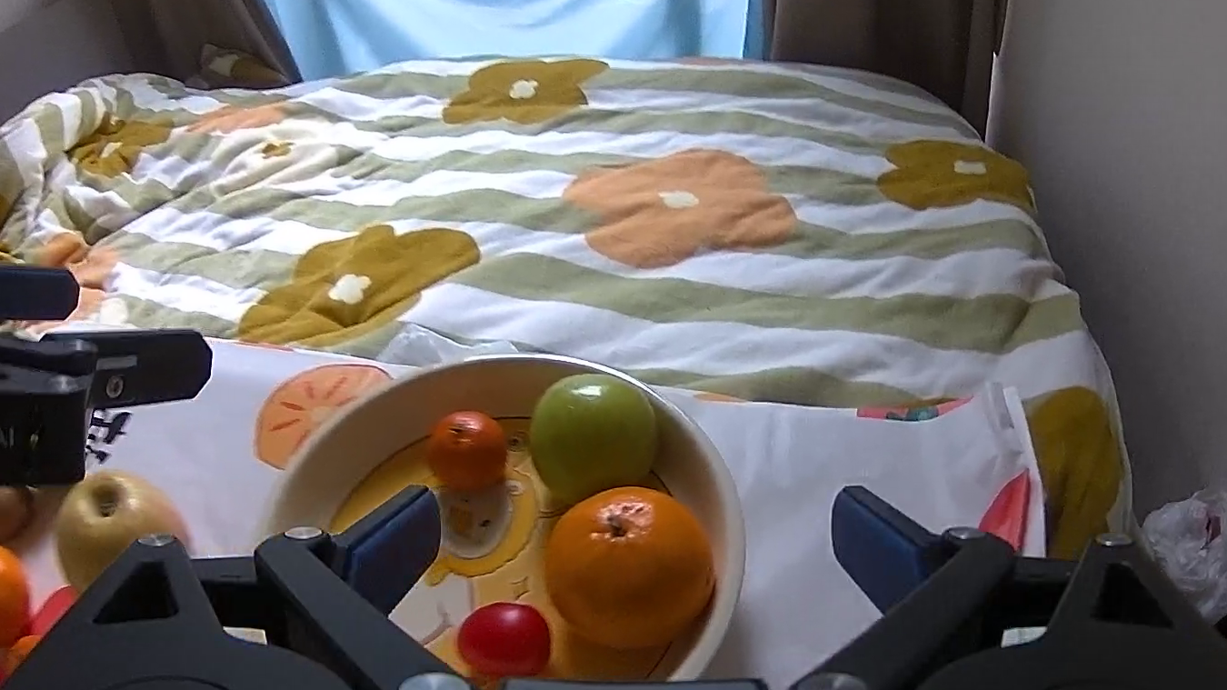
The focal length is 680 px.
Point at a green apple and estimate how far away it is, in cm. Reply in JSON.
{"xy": [593, 437], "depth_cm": 26.2}
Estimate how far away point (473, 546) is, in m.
0.27
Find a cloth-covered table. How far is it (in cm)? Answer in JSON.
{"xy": [850, 440], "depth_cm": 31.2}
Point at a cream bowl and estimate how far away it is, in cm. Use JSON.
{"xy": [718, 476], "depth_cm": 25.9}
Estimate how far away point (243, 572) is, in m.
0.08
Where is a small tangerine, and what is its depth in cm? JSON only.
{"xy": [468, 449], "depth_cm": 27.8}
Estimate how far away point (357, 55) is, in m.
1.51
